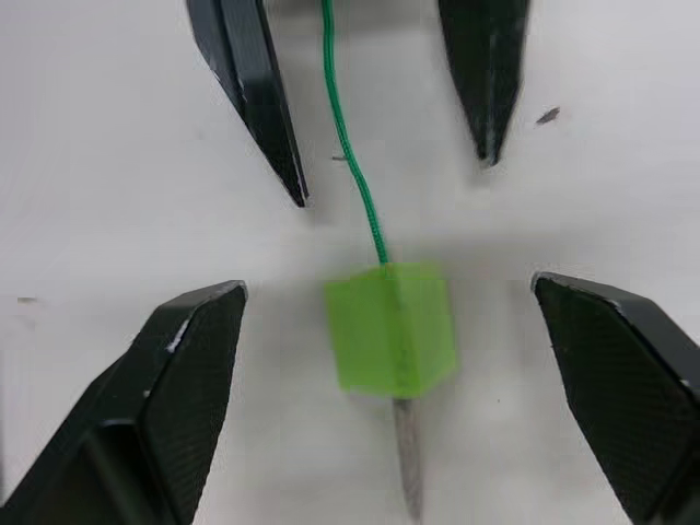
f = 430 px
**Question:** If you measured straight from the point at (288, 483) to the point at (374, 278) with a ruler, what would you get?
**Answer:** 5.6 centimetres.

**Question:** Distance between the point at (528, 196) and the point at (359, 284) please
**Answer:** 5.6 centimetres.

**Question:** From the camera, how far is the point at (288, 483)?
**Answer:** 10.5 centimetres.

**Question:** Which one is more distant from the lens: the point at (195, 485) or the point at (374, 278)?
**Answer:** The point at (374, 278).

**Question:** Report the point-to-point distance between the point at (370, 440) and the point at (195, 485).
**Answer:** 5.0 centimetres.

**Question:** What's the depth to the point at (370, 440)?
**Answer:** 11.0 centimetres.

**Question:** Judge whether the point at (528, 196) lies more than 20 centimetres away from the camera.
**Answer:** No.

